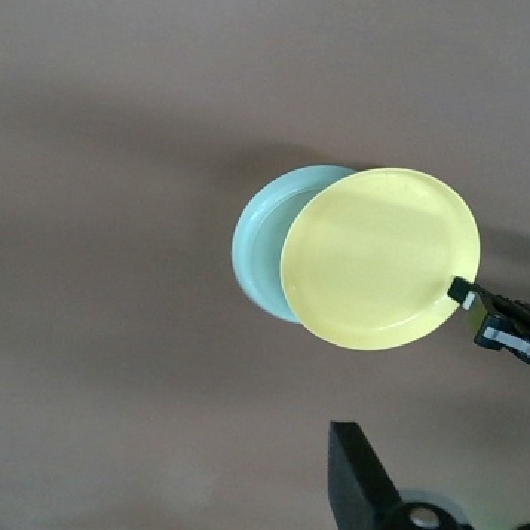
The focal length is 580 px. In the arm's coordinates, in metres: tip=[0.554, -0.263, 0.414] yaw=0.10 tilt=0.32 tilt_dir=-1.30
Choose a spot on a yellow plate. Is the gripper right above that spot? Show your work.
Yellow plate: at (376, 248)
Where the gripper would land: (157, 111)
Error right in the picture ≈ 0.198 m
Error up in the picture ≈ -0.118 m
Picture right, in the arm's axes = (cos(yaw), sin(yaw)) = (cos(0.10), sin(0.10)) = (0.995, 0.100)
Picture up, in the arm's axes = (-sin(yaw), cos(yaw)) = (-0.100, 0.995)
Move = error right * picture right + error up * picture up = 0.198 * (0.995, 0.100) + (-0.118) * (-0.100, 0.995) = (0.209, -0.098) m
New position = tip + move = (0.554, -0.263) + (0.209, -0.098) = (0.763, -0.361) m
Distance to move = sqrt(0.209^2 + (-0.098)^2) = 0.231 m
Lined up (within 0.02 m)? 0.231 >= 0.02, so no
